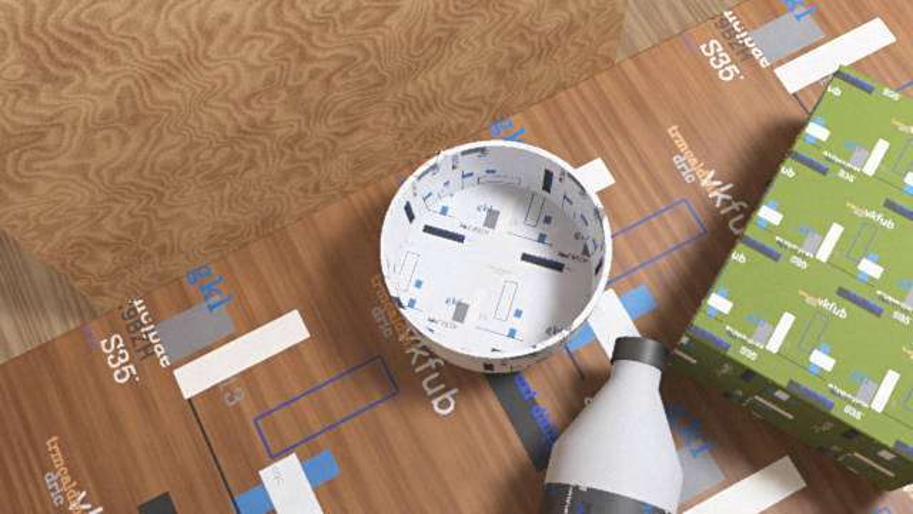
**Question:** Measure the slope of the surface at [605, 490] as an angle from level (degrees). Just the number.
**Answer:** 9

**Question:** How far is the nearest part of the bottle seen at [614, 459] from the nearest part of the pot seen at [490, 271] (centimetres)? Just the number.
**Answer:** 1.8

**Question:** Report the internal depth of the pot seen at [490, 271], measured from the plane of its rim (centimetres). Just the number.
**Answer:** 4.7

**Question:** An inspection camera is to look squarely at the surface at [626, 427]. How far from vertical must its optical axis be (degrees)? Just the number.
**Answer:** 27

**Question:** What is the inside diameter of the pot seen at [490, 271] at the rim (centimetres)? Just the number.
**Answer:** 12.1

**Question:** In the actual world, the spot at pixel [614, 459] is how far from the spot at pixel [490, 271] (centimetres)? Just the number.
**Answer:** 14.9

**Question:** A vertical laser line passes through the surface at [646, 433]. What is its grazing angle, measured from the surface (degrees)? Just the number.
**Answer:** 57

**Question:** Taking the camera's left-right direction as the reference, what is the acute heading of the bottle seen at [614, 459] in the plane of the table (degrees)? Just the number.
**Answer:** 75

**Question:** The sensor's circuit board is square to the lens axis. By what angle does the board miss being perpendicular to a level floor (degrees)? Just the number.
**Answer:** 70

